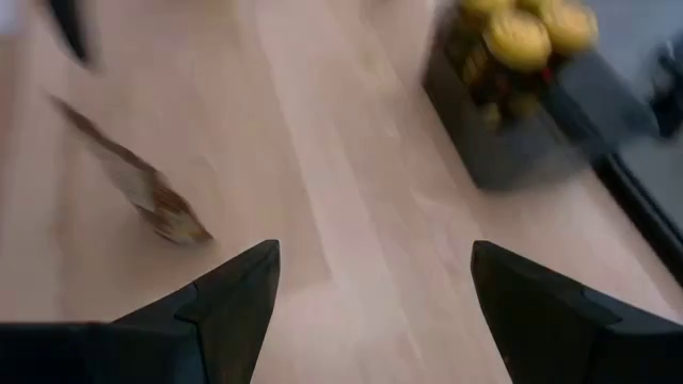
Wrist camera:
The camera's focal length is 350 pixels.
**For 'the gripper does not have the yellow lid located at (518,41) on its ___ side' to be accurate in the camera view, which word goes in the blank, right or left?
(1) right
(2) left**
2

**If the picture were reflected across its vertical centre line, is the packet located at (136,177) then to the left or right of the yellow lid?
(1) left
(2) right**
2

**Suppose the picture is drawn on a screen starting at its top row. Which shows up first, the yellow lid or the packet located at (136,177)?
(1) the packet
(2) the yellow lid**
2

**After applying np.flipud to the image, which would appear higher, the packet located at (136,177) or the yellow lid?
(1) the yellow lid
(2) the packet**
2

